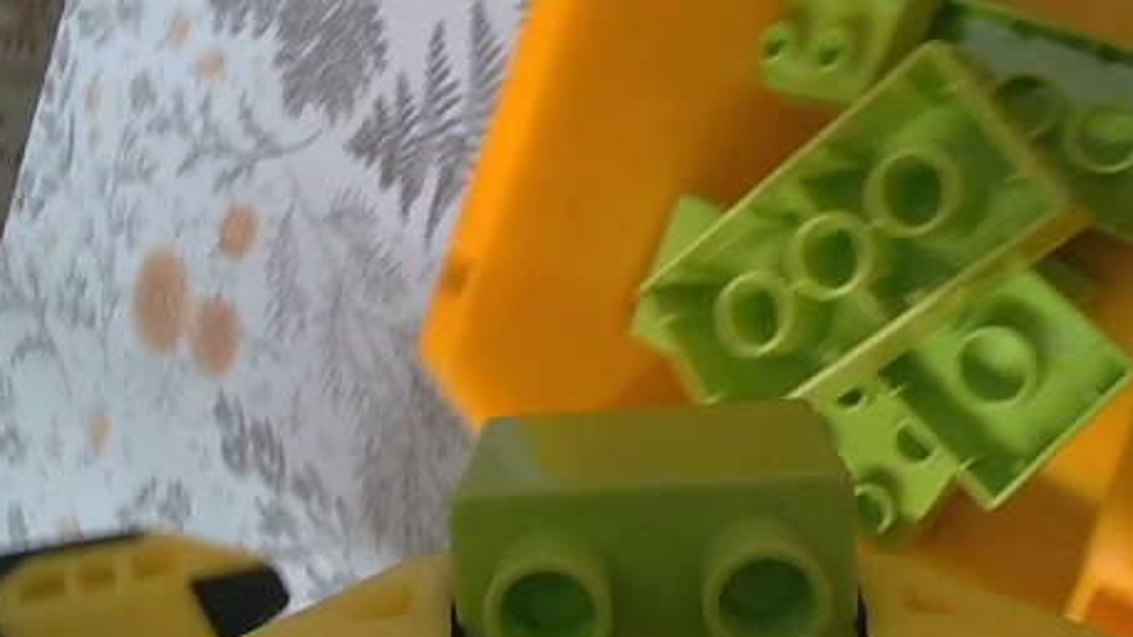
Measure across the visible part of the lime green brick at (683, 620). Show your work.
True size: about 3.0 cm
Edge pixels: (462, 627), (856, 615)
Apparent size = sqrt((856 - 462)^2 + (627 - 615)^2) = 394 px
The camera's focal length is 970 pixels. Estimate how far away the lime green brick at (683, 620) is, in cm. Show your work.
Depth = focal length * true size / apparent size = 970 * 3.0 / 394 = 7.4 cm
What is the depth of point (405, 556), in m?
0.283
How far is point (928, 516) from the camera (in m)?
0.182
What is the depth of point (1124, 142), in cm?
17.1
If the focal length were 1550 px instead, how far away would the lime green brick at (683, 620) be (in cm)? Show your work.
Depth = focal length * true size / apparent size = 1550 * 3.0 / 394 = 11.8 cm
